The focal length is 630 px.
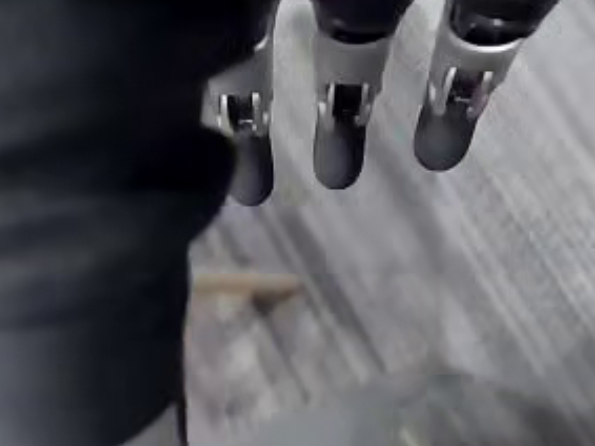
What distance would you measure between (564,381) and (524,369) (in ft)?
0.120

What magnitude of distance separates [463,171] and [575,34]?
15.5 centimetres

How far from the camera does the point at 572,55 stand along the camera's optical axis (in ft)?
1.914

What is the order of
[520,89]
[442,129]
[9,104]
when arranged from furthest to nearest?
1. [520,89]
2. [442,129]
3. [9,104]

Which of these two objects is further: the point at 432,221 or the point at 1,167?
the point at 432,221

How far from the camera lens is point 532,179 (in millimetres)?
597

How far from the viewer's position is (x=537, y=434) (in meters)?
0.585

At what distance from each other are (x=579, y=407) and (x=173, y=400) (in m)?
0.590

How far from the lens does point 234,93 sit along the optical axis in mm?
156

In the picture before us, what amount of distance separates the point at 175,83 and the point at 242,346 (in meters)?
0.724

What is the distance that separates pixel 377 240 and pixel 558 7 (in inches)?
10.97

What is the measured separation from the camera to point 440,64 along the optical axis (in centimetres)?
14.6

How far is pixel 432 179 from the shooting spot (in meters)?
0.647

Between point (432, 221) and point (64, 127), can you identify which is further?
point (432, 221)

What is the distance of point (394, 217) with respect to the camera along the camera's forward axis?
66.7cm

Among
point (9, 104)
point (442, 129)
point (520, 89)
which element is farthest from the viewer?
point (520, 89)

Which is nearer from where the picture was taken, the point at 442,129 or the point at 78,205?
the point at 78,205

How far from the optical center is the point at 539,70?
598 millimetres

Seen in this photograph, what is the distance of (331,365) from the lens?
69.8 centimetres

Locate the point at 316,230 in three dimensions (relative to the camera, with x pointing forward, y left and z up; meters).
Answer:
(0.713, -0.022, -0.008)

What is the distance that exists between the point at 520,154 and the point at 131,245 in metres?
0.599

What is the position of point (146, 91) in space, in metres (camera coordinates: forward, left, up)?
(0.051, 0.012, 0.010)

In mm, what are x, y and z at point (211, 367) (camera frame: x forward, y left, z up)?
(781, 107, -179)
